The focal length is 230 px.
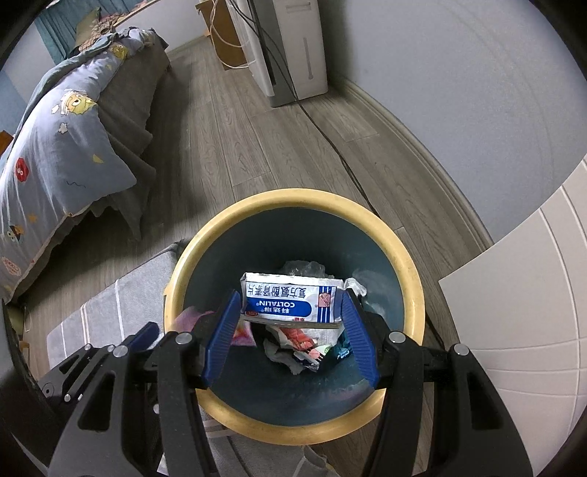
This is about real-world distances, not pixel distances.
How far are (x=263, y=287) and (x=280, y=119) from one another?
0.74 metres

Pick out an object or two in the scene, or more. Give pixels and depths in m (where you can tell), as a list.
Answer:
- blue cartoon quilt (66,139)
- white appliance (294,48): 0.541 m
- white cabinet (532,294)

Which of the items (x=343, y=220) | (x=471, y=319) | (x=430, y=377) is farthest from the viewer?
(x=471, y=319)

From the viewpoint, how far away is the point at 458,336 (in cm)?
35.6

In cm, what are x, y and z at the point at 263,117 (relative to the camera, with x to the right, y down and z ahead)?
(-9.8, -44.6, 73.2)

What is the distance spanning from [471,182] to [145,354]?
0.56 metres

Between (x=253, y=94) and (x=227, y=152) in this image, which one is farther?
(x=253, y=94)

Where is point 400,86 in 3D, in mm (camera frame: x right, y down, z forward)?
(283, -398, 433)

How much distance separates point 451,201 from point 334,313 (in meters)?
0.51

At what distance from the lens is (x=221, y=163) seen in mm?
664

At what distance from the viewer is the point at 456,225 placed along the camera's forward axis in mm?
445

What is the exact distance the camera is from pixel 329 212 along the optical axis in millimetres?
238

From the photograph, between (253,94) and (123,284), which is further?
(253,94)

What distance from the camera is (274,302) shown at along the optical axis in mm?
121

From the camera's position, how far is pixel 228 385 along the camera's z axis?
0.22 metres

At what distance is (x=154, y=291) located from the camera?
0.26 metres

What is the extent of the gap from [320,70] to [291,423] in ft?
3.06

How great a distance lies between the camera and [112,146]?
1.478ft
